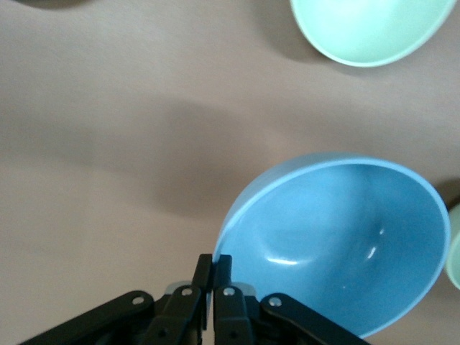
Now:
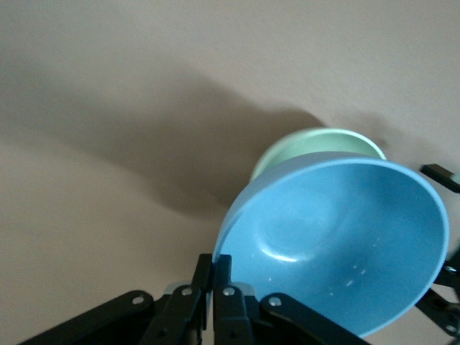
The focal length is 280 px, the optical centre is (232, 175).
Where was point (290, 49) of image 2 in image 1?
[446, 137]
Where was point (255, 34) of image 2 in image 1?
[417, 135]
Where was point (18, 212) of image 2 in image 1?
hidden
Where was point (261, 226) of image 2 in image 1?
moved
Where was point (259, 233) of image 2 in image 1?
moved
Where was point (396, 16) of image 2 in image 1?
out of view
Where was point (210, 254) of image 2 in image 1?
on the gripper
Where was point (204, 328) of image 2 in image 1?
on the gripper
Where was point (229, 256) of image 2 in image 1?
on the gripper
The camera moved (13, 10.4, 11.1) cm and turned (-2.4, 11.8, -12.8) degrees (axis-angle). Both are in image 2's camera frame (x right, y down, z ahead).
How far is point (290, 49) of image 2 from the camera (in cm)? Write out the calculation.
Same point in image 1: (446, 137)
Lens distortion: small
Without the rotation = (446, 137) rotated by (2.4, -11.8, 12.8) degrees = (371, 167)
Disparity in y = 167 - 49 = 118 px
Pixels from centre = 167 - 175 = -8 px
Depth = (focal length * move down - pixels from centre * move ahead) / disparity = (280 * 10.4 - (-8) * 11.1) / 118 = (2912 - (-88.8)) / 118 = 3000.8 / 118 = 25.4 cm
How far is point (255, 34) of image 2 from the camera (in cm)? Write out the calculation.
Same point in image 1: (417, 135)
Lens distortion: small
Without the rotation = (417, 135) rotated by (2.4, -11.8, 12.8) degrees = (349, 160)
Disparity in y = 160 - 34 = 126 px
Pixels from centre = 160 - 175 = -15 px
Depth = (focal length * move down - pixels from centre * move ahead) / disparity = (280 * 10.4 - (-15) * 11.1) / 126 = (2912 - (-166.5)) / 126 = 3078.5 / 126 = 24.4 cm
